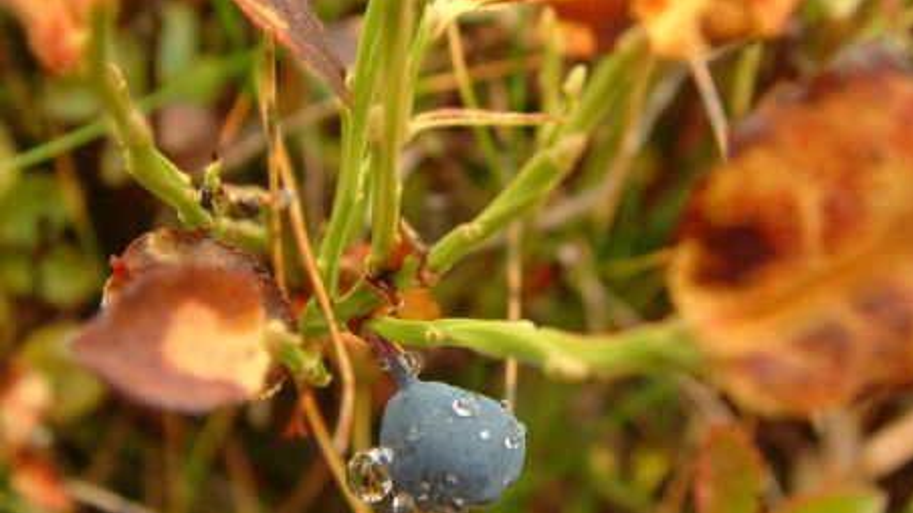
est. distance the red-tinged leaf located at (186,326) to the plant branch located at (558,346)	0.7 inches
